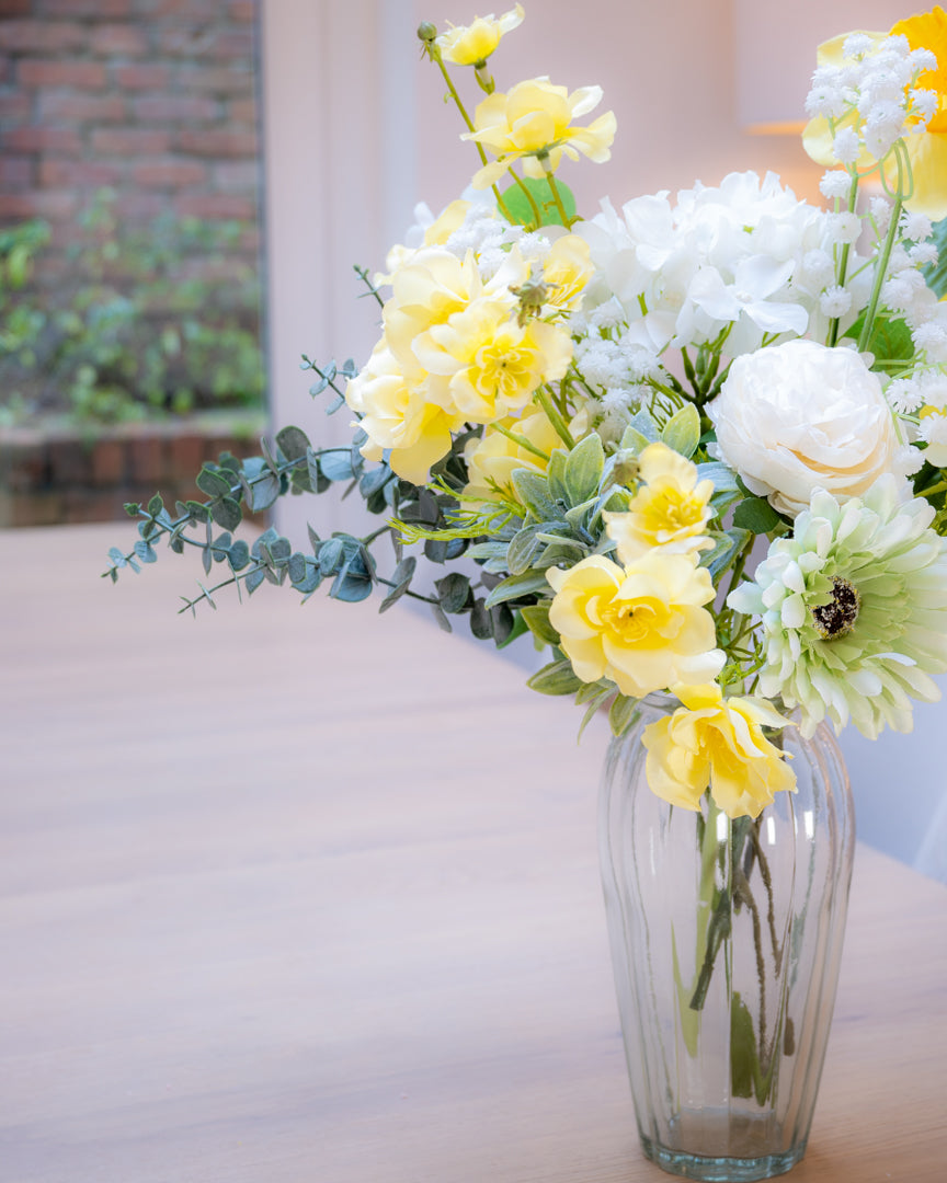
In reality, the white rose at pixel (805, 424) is 9cm wide.
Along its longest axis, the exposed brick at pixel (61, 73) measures 18cm.
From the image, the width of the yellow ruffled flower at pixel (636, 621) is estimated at 9cm.
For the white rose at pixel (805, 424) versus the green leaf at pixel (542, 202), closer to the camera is the white rose.
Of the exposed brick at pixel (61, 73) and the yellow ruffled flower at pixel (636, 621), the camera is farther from the exposed brick.
